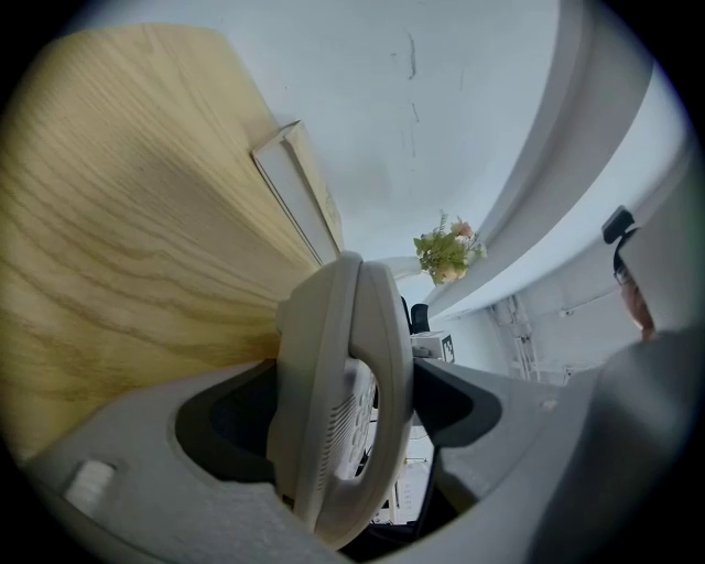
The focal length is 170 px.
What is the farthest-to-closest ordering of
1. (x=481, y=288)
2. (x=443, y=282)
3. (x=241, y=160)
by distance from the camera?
(x=481, y=288) → (x=443, y=282) → (x=241, y=160)

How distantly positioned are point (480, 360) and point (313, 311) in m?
3.650

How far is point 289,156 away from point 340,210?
296 millimetres

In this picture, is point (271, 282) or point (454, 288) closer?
point (271, 282)

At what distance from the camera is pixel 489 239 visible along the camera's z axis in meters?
0.687

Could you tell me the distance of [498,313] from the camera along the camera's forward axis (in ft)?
7.987

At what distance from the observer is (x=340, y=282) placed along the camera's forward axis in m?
0.080

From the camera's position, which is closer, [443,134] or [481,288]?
[443,134]

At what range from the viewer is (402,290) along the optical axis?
48.00 inches

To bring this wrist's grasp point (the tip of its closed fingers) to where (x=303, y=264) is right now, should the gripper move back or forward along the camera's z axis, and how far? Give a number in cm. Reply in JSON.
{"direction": "forward", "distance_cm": 12.7}

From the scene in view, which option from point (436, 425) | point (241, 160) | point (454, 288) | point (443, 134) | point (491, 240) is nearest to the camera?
point (436, 425)

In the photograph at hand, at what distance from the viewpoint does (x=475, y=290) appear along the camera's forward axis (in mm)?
939

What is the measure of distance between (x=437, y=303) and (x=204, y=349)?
191.1 cm

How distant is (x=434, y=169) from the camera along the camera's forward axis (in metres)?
0.344

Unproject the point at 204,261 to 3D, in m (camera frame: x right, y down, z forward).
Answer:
(-0.091, -0.011, 0.084)

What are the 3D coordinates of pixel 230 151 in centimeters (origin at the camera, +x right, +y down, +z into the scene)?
(-11.1, -12.0, 11.2)

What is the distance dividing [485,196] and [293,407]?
2.251ft

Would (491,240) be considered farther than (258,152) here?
Yes

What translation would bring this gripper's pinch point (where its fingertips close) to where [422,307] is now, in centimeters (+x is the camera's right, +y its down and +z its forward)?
(49.4, 14.6, 98.4)

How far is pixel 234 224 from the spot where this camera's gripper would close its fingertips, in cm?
14.1

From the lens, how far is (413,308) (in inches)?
42.61

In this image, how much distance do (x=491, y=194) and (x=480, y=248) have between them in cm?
32.9

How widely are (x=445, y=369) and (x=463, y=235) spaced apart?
371 mm

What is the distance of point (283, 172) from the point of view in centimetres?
16.4

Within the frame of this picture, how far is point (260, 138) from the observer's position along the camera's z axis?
0.162 meters

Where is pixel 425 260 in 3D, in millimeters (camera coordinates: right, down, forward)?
(192, -48, 400)

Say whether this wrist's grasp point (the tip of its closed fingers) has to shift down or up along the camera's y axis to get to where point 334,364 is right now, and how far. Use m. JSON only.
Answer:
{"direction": "up", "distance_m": 0.018}
